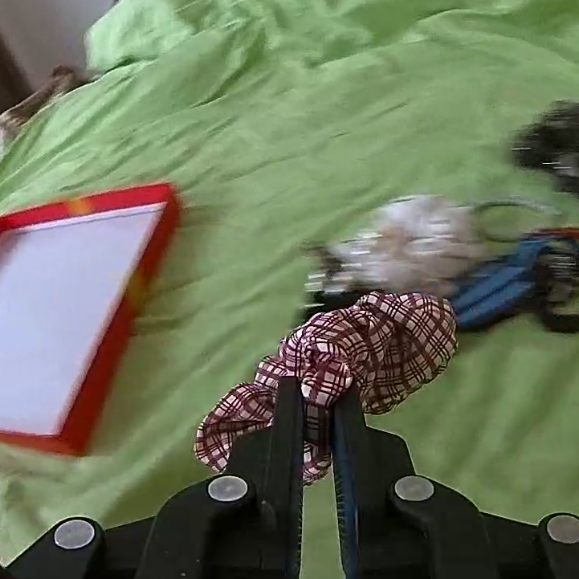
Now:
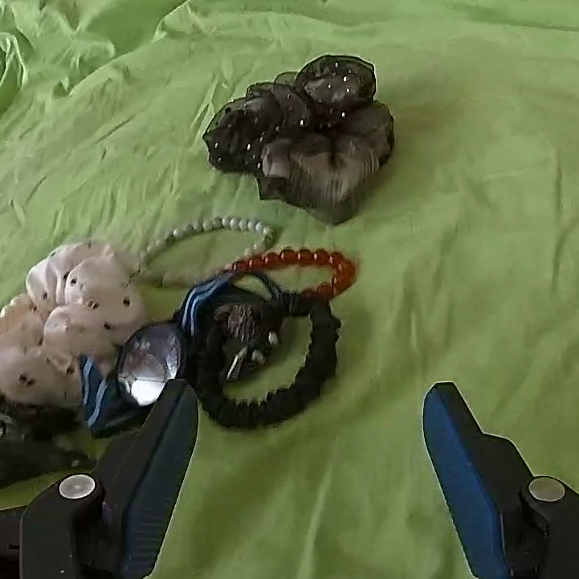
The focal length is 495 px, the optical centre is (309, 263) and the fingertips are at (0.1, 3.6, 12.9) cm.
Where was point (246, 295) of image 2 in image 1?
[561, 251]
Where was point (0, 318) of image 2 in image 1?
[374, 238]
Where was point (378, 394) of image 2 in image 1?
out of view
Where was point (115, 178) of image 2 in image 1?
[413, 152]
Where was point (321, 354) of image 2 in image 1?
out of view
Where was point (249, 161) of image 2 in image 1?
[551, 163]
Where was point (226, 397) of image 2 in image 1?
[549, 311]
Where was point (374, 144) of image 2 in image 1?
out of view
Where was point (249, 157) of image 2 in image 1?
[550, 160]
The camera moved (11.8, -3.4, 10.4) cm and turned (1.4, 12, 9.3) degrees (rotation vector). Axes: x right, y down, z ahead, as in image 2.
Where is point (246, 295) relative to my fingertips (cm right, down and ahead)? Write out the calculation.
Same point in image 1: (561, 251)
Lens distortion: too large to triangulate
Depth ≈ 19.8 cm
Right of the camera = (x - centre x) * depth / focal length = (246 - 309) * 19.8 / 495 = -2.5 cm
Down from the camera = (y - centre y) * depth / focal length = (295 - 263) * 19.8 / 495 = 1.3 cm
From the fingertips = (right, down, depth) - fingertips = (-2.5, 1.3, 19.8) - (0.1, 3.6, 12.9) = (-2.6, -2.3, 6.9) cm
Would the fingertips close on that exact spot? no
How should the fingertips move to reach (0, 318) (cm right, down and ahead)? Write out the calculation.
Same point in image 1: (374, 238)
Lens distortion: too large to triangulate
Depth ≈ 20.0 cm
Right of the camera ≈ -14.6 cm
Down from the camera ≈ 2.6 cm
From the fingertips = (right, down, depth) - fingertips = (-14.6, 2.6, 20.0) - (0.1, 3.6, 12.9) = (-14.7, -1.0, 7.1) cm
Would the fingertips close on that exact spot? no
